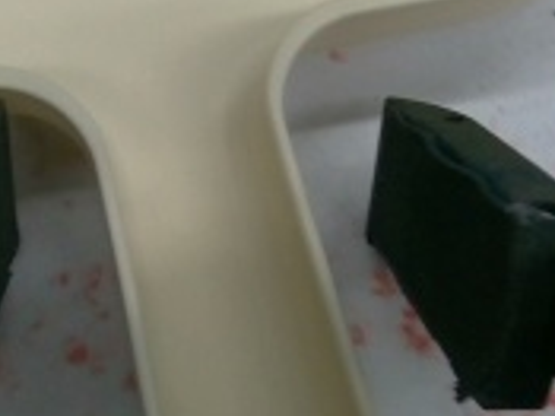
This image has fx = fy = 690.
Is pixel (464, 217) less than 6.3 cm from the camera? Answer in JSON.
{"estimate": false}
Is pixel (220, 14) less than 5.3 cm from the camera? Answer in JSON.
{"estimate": false}
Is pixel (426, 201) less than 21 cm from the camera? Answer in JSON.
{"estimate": true}
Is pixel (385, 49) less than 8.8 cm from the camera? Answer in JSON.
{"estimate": false}
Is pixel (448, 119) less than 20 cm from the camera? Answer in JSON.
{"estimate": true}
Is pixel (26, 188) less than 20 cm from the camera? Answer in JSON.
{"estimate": true}
